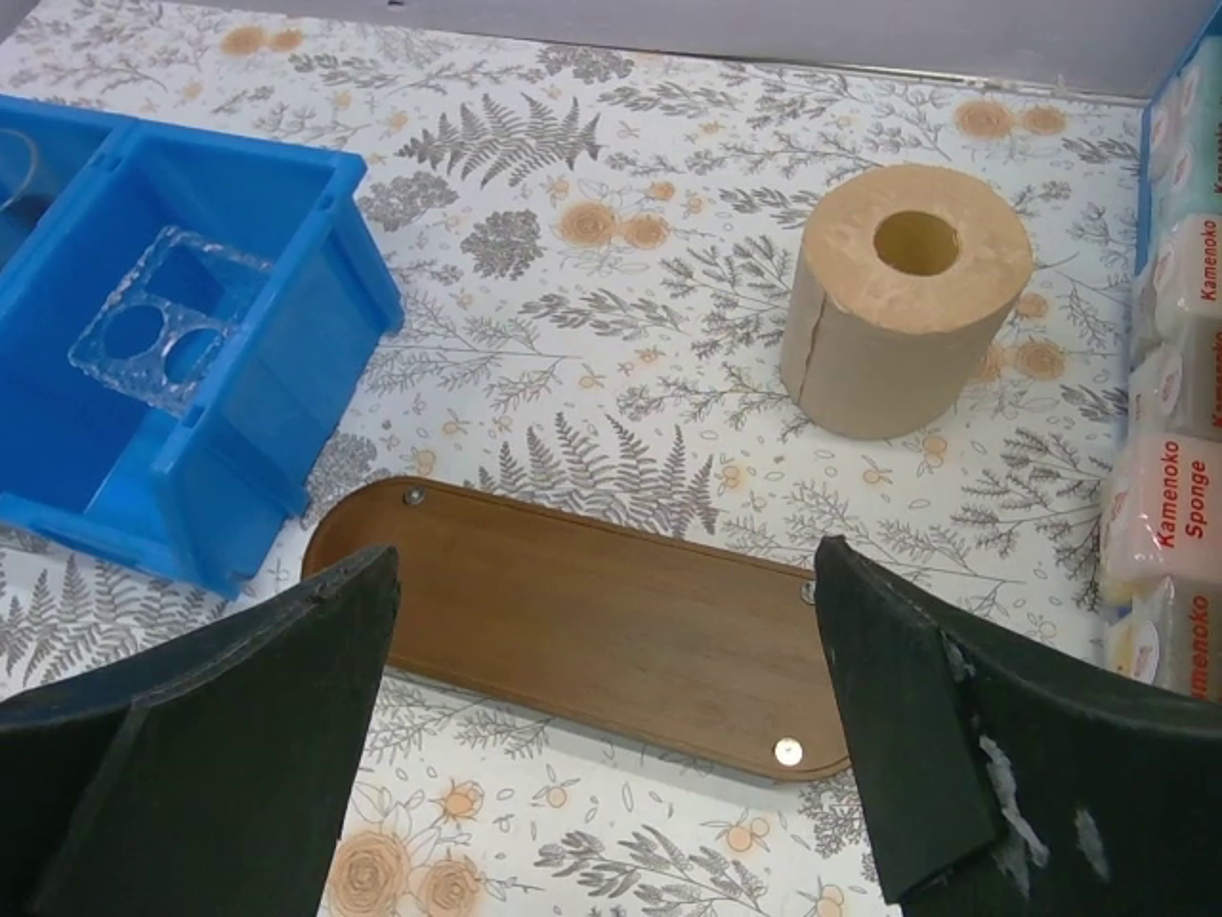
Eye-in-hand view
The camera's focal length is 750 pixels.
Q1. Wider than 20 cm? I mean the toilet-paper roll.
A1. No

Q2. Please tell me the depth of the toilet-paper roll as seen from the camera. Report lengths in centimeters. No need to be exact. Just the number.
A2. 38

Q3. Quick one: depth of the blue bin near (x=184, y=495)? Report lengths in centimeters. No need to be exact. Just the number.
A3. 35

